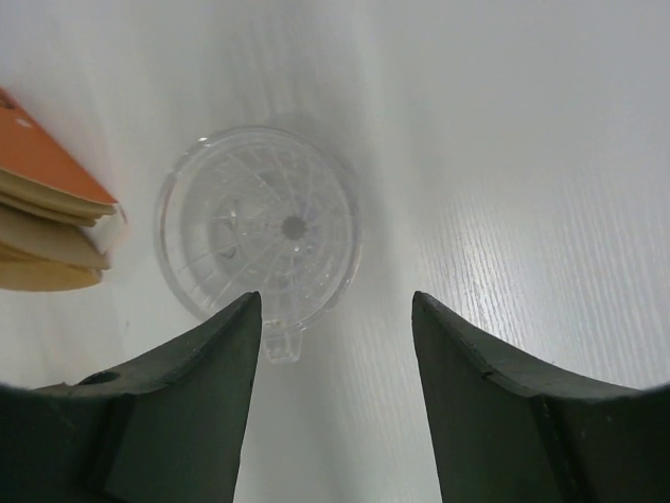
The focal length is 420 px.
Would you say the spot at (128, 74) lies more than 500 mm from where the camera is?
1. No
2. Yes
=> 1
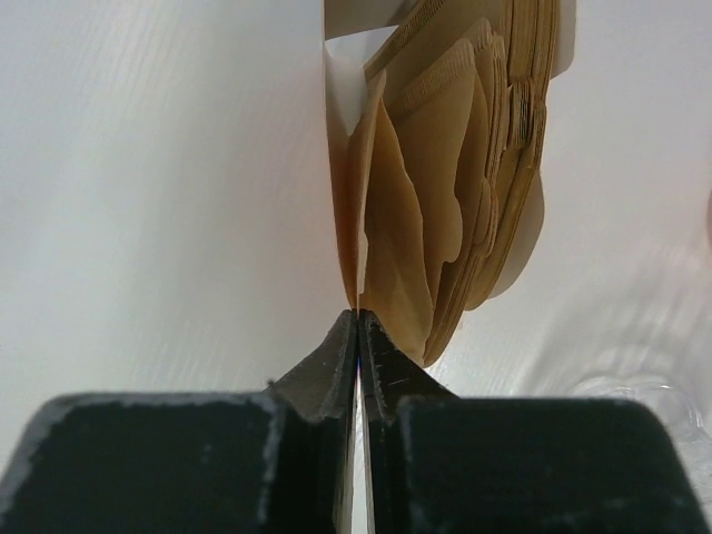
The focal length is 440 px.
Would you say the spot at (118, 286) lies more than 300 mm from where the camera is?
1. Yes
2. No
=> 2
